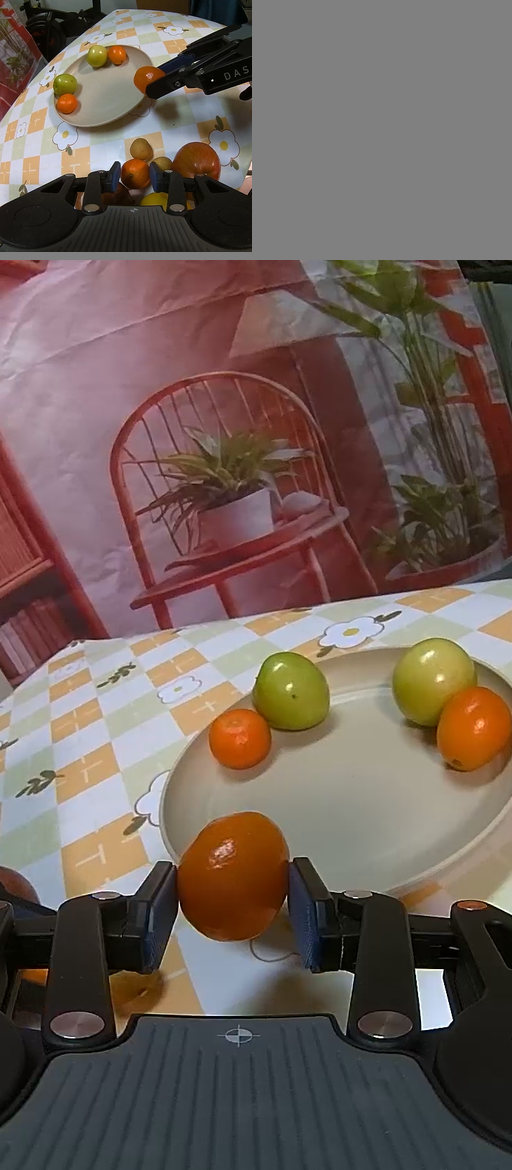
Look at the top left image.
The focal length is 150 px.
depth reading for the large red apple near (196,161) (mm):
126
the large red apple near (196,161) distance from the yellow fruit near (154,199) (mm):
56
straight-line distance the beige plate near (108,93) to pixel (138,25) (mm):
268
